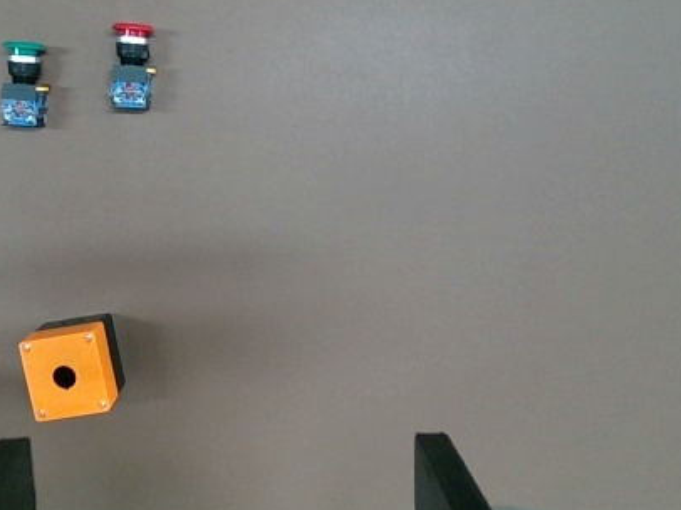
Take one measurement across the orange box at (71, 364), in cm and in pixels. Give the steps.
True size ≈ 8.9 cm
Opposite edges: (63, 321), (82, 415)
Size in the image = sqrt((82 - 63)^2 + (415 - 321)^2) = 96 px
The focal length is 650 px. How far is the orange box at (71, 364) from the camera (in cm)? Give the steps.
Distance = focal length * true size / size in the image = 650 * 8.9 / 96 = 60.3 cm
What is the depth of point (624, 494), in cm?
66.3
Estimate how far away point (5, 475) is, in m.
0.134
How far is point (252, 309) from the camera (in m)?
0.648
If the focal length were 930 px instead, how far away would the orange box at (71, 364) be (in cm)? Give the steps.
Distance = focal length * true size / size in the image = 930 * 8.9 / 96 = 86.2 cm
